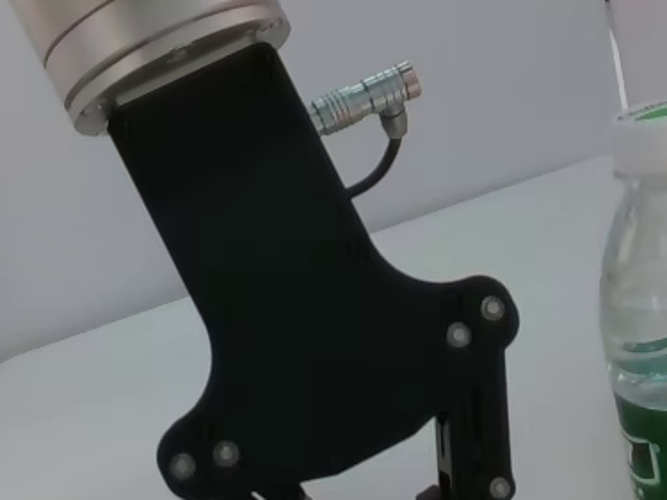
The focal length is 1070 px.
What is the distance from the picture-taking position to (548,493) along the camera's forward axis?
482mm

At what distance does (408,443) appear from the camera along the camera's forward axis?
55.9cm

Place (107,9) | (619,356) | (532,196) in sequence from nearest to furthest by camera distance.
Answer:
(107,9) → (619,356) → (532,196)

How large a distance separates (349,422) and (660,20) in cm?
73.2

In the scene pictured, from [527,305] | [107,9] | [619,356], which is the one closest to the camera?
[107,9]

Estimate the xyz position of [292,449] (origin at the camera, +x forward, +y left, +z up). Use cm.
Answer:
(23.8, 0.9, -4.4)

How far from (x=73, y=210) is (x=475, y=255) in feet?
1.058

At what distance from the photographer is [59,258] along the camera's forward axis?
2.864 feet

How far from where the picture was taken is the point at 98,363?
79.7cm

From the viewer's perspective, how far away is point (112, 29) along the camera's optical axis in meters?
0.220

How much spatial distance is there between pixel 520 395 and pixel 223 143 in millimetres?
381

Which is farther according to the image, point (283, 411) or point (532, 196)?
point (532, 196)

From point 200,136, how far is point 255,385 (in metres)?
0.056

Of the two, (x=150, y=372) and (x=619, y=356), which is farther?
(x=150, y=372)

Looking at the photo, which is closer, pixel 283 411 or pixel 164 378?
pixel 283 411

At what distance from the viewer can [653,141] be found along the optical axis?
1.133 ft

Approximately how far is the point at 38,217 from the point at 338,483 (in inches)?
16.72

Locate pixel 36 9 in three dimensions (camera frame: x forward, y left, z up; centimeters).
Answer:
(22.8, 6.2, 5.0)

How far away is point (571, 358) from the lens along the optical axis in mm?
607

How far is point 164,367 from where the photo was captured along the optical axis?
0.754m

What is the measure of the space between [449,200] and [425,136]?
63 millimetres

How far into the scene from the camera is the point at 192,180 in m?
0.233

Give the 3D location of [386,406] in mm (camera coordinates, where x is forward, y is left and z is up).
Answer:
(238, -12, -35)
